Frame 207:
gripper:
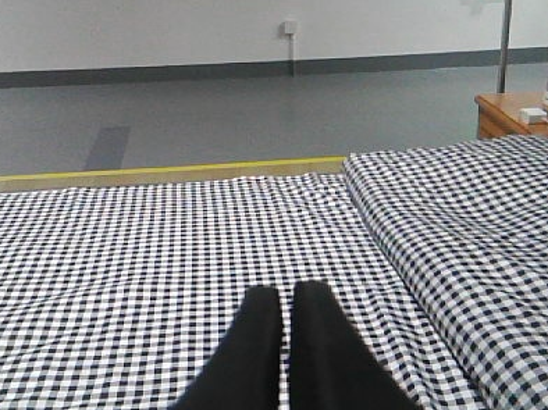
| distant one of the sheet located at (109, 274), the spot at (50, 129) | the spot at (50, 129) |
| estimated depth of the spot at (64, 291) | 109.9 cm |
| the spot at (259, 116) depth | 380.1 cm |
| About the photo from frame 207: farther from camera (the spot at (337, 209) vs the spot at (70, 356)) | the spot at (337, 209) |
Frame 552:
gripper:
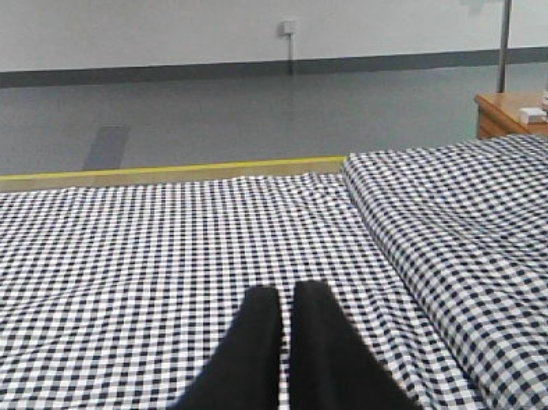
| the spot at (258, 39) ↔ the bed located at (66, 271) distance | 367.8 cm |
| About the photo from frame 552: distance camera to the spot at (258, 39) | 461.5 cm |
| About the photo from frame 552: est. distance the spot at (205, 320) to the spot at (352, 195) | 49.0 cm |
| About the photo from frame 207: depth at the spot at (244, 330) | 10.1 cm |
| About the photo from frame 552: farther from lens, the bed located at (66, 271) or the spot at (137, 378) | the bed located at (66, 271) |
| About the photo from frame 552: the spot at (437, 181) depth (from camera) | 129.6 cm |
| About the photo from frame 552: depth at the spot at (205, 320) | 100.6 cm |
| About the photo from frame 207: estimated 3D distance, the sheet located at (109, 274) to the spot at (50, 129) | 278.3 cm |
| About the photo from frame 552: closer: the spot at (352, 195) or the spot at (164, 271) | the spot at (164, 271) |
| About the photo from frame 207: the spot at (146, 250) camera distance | 122.2 cm |
